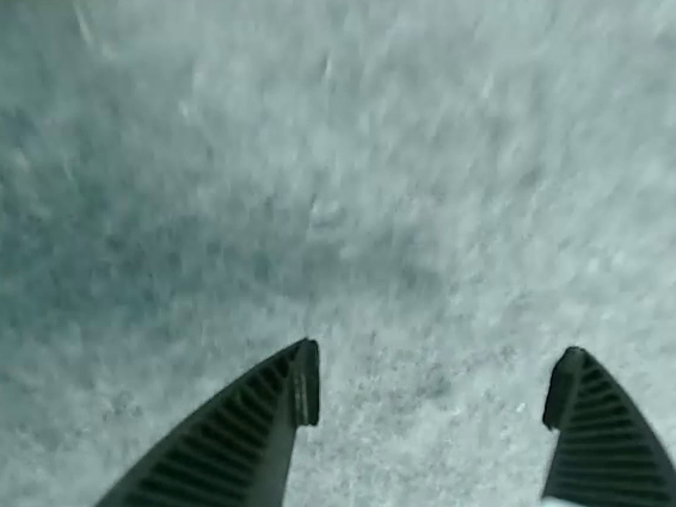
Depth estimate for the spot at [232, 446], please. [centimeters]
approximately 9.2 centimeters
Along the viewing direction, how far away is the spot at [53, 501] (centimeters)?
approximately 16.5 centimeters
What is the true 3D distance from the spot at [53, 501] to the spot at [436, 458] (centimeters)?
approximately 11.6 centimeters
